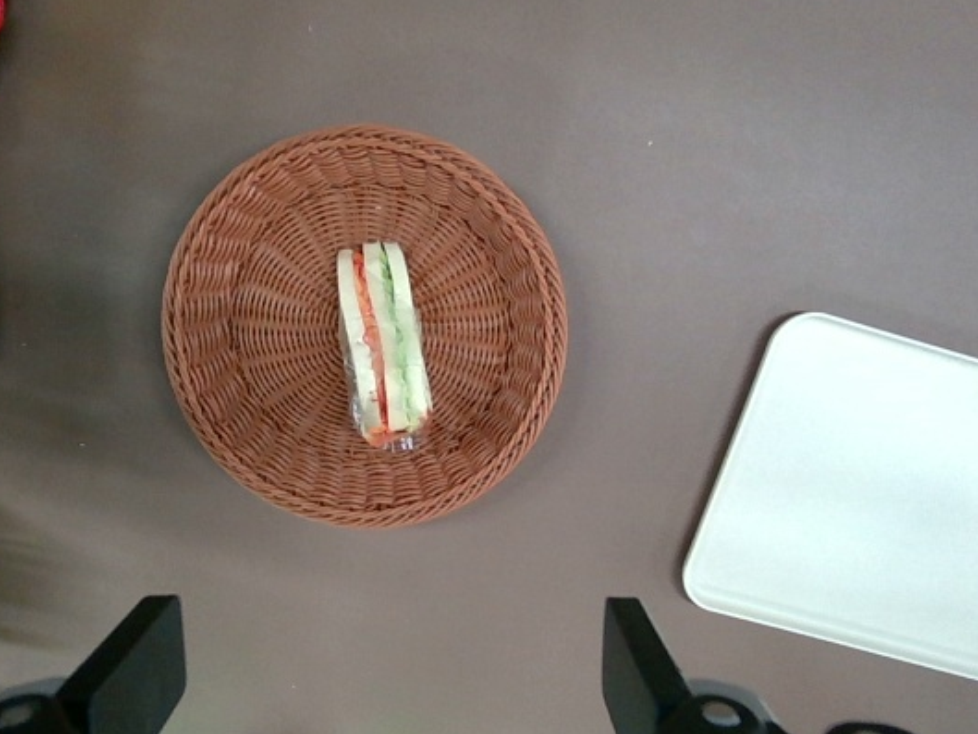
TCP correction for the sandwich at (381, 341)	left by 0.03 m and up by 0.02 m
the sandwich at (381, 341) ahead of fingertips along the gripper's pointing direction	0.33 m
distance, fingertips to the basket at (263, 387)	0.44 m
